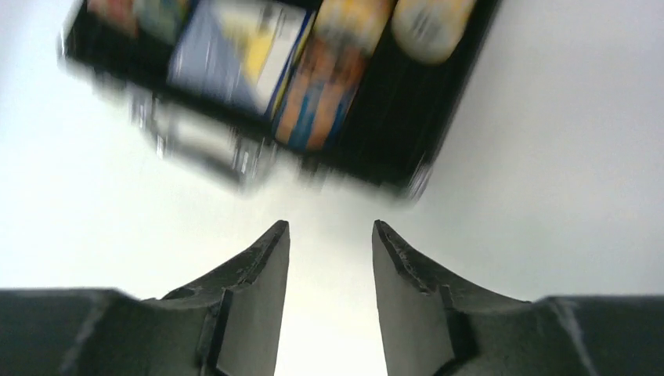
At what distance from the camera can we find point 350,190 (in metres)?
0.21

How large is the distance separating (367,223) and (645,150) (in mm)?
150

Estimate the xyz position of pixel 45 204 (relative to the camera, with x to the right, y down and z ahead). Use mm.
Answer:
(-252, 14, 290)

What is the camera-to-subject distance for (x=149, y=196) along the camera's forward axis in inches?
10.18

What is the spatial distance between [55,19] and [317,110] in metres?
0.32

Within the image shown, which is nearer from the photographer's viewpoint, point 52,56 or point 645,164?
point 645,164

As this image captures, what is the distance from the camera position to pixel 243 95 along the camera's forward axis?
0.671 ft

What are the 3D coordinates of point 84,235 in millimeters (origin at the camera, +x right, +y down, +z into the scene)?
(-205, 39, 273)

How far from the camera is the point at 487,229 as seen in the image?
18.8cm

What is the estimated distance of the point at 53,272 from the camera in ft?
0.91

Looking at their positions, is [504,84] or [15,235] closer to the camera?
[504,84]

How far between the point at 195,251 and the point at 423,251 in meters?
0.16

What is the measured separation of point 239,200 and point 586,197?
207mm

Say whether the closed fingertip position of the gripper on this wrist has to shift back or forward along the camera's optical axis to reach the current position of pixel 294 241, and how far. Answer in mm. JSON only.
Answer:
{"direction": "forward", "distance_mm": 71}

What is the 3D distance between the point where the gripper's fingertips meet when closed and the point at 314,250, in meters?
0.07

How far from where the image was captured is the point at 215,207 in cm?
24.0

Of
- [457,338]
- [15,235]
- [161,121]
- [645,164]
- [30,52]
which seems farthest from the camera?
[30,52]

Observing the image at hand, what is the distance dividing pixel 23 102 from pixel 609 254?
47.2 cm

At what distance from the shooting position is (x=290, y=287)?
0.712ft

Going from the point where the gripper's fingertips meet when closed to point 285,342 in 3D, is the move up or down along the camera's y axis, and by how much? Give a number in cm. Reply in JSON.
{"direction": "down", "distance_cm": 8.1}

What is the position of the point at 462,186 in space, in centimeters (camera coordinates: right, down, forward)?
(7.4, -0.1, 19.5)

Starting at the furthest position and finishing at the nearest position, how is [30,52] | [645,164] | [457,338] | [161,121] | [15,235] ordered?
1. [30,52]
2. [15,235]
3. [161,121]
4. [645,164]
5. [457,338]

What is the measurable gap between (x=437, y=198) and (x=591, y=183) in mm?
79

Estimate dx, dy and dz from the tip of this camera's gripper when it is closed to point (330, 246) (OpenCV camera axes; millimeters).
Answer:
(-1, 20, 63)

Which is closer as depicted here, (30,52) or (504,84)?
(504,84)

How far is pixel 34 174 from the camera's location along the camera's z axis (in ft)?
0.98

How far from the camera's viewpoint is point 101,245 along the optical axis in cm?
26.6
